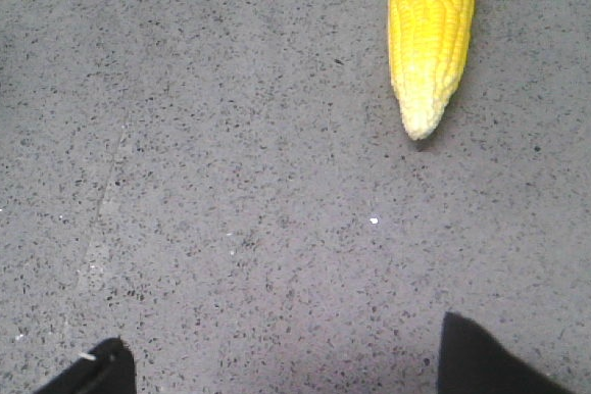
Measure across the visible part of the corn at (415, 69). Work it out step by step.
Actual size: about 3.8 cm
Edge pixels: (390, 69), (462, 69)
Size in pixels = 462 - 390 = 72 px
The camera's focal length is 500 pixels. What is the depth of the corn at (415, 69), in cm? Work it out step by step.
Distance from the camera = focal length * actual size / size in pixels = 500 * 3.8 / 72 = 26.4 cm
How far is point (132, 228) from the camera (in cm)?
27.1
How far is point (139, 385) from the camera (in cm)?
23.5
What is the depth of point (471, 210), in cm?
27.0
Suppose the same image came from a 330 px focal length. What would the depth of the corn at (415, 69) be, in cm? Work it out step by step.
Distance from the camera = focal length * actual size / size in pixels = 330 * 3.8 / 72 = 17.4 cm
